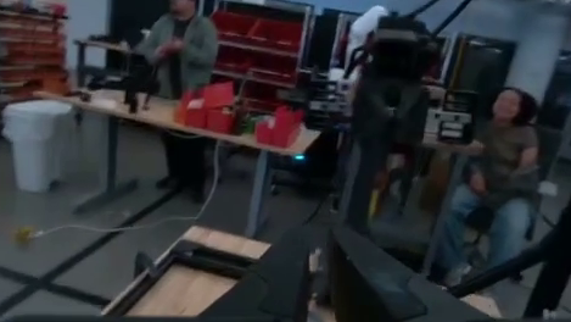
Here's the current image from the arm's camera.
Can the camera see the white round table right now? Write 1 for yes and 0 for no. 0
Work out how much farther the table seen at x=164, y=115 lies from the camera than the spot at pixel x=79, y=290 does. 1.9 feet.
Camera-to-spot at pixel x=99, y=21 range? 16.9 feet.
